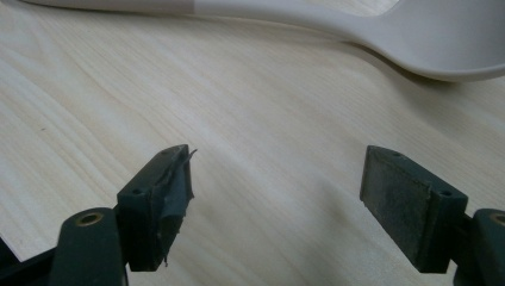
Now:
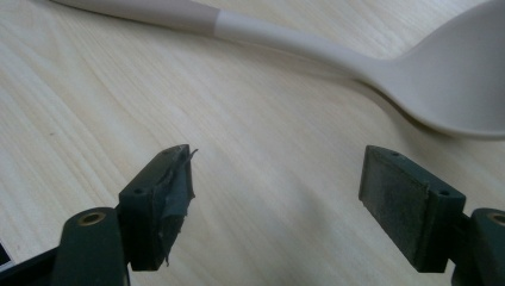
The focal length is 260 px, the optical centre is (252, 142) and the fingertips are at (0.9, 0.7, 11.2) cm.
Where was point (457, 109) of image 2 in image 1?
[452, 54]
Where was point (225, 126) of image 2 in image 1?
[217, 102]
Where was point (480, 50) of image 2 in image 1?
out of view
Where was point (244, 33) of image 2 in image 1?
[224, 8]
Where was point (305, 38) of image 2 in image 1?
[287, 6]
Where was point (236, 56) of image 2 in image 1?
[220, 33]
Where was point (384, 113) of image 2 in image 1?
[377, 70]
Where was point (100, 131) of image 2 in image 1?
[91, 121]
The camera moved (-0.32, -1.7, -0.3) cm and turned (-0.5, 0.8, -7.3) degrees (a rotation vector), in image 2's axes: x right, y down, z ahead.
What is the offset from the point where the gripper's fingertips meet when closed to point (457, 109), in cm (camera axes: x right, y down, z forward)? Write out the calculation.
In image 1: (452, 54)
Lens distortion: small
With the camera's turn undone = (452, 54) rotated by (0.5, -0.8, 7.3) degrees = (456, 78)
Parallax in y = 78 - 109 = -31 px
Pixels from centre = 78 - 142 = -64 px
Depth = (focal length * move down - pixels from centre * move ahead) / parallax = (260 * (-1.7) - (-64) * (-0.3)) / (-31) = (-442 - 19.2) / (-31) = -461.2 / (-31) = 14.9 cm
Right of the camera ~ 11.9 cm
Down from the camera ~ -2.0 cm
From the fingertips = (right, down, depth) - fingertips = (11.9, -2.0, 14.9) - (0.9, 0.7, 11.2) = (11.0, -2.7, 3.7) cm
Would the fingertips close on that exact spot? no
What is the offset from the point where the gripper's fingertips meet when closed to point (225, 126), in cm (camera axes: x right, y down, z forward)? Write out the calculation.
In image 1: (217, 102)
Lens distortion: small
With the camera's turn undone = (217, 102) rotated by (0.5, -0.8, 7.3) degrees = (219, 95)
Parallax in y = 95 - 126 = -31 px
Pixels from centre = 95 - 142 = -47 px
Depth = (focal length * move down - pixels from centre * move ahead) / parallax = (260 * (-1.7) - (-47) * (-0.3)) / (-31) = (-442 - 14.1) / (-31) = -456.1 / (-31) = 14.7 cm
Right of the camera = (x - centre x) * depth / focal length = (225 - 252) * 14.7 / 260 = -1.5 cm
Down from the camera = (y - centre y) * depth / focal length = (126 - 142) * 14.7 / 260 = -0.9 cm
From the fingertips = (right, down, depth) - fingertips = (-1.5, -0.9, 14.7) - (0.9, 0.7, 11.2) = (-2.4, -1.6, 3.5) cm
Would the fingertips close on that exact spot? no
